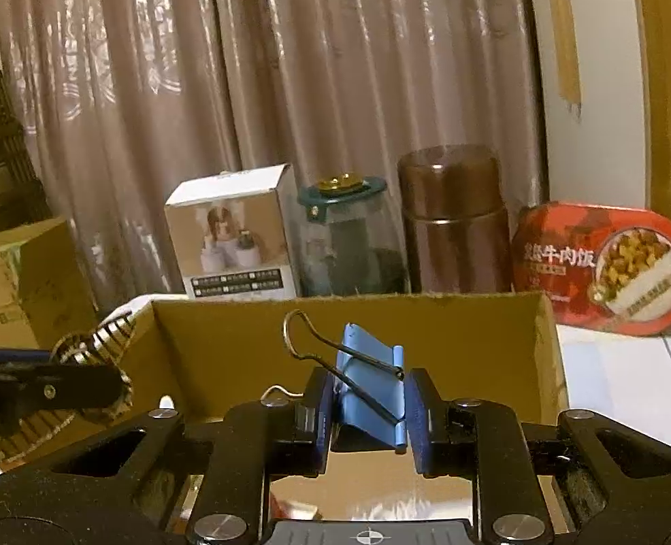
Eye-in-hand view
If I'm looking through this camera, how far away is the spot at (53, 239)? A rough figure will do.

1.15 m.

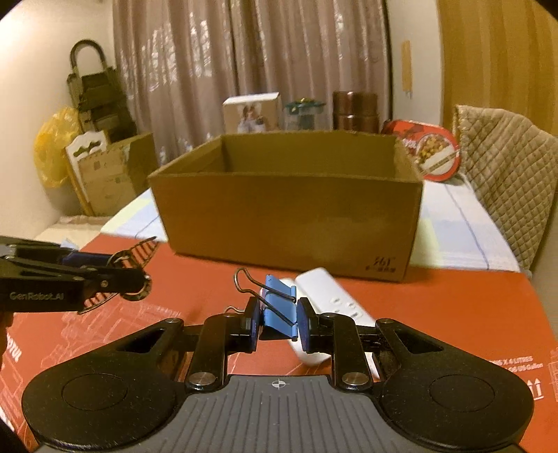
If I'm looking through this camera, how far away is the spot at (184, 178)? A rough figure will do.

0.29 m.

